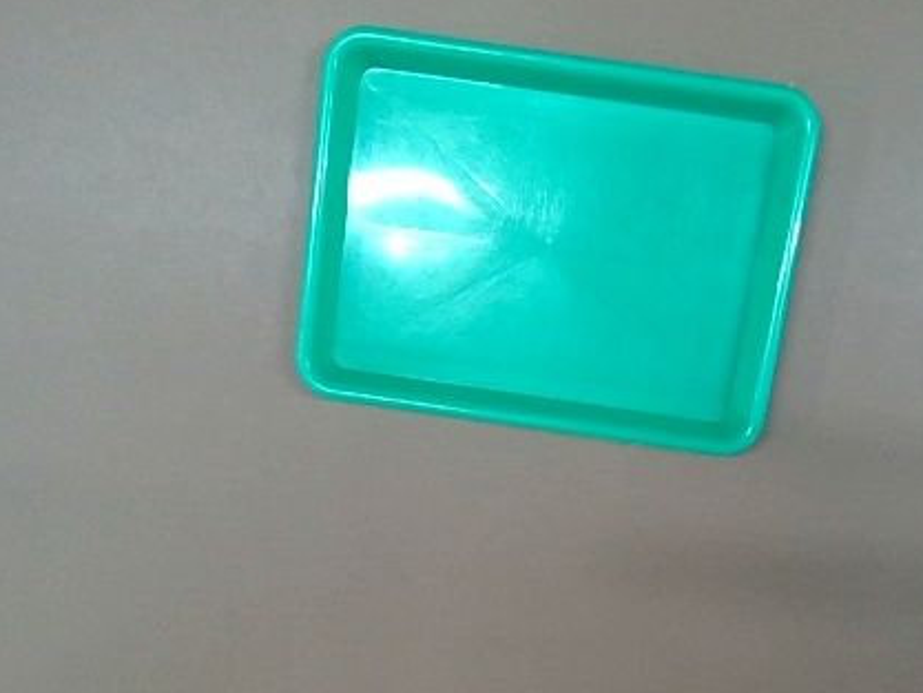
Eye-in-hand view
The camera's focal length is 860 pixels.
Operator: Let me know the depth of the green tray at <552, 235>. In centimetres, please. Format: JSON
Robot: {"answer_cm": 61.3}
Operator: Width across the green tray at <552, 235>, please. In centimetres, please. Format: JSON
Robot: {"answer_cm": 33.5}
